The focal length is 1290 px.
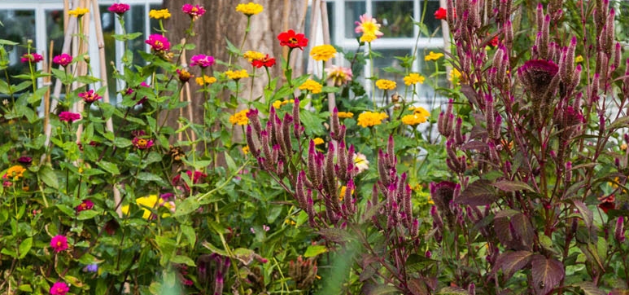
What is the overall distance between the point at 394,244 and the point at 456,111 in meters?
0.76

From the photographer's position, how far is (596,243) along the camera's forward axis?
2.44 metres

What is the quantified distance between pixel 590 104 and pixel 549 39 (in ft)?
0.45

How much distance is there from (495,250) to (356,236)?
287 mm

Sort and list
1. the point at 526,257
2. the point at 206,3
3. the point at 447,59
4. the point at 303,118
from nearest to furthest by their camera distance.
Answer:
the point at 526,257 < the point at 447,59 < the point at 303,118 < the point at 206,3

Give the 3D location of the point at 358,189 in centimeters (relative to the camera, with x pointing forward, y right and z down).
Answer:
(326, 11, 11)

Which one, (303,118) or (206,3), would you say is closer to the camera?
(303,118)

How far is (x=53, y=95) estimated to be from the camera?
4726 millimetres

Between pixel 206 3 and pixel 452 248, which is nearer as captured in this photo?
pixel 452 248

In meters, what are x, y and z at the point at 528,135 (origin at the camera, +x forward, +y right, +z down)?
(2.27, 0.37, -0.02)

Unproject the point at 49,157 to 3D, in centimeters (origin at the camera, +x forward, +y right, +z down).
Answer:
(346, -72, 3)

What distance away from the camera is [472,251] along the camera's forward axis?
256 centimetres

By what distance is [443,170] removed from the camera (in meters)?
3.54

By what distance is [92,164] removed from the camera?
3.49 metres

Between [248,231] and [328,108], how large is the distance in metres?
1.26

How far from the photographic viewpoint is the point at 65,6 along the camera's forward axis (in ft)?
15.0

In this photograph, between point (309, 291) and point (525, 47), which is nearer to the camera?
point (309, 291)

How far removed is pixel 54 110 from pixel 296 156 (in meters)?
1.85

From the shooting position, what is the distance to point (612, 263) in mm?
2946

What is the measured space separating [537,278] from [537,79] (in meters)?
0.45

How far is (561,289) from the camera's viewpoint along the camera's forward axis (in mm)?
2432

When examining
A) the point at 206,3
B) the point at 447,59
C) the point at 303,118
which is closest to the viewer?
the point at 447,59

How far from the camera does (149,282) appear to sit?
333cm
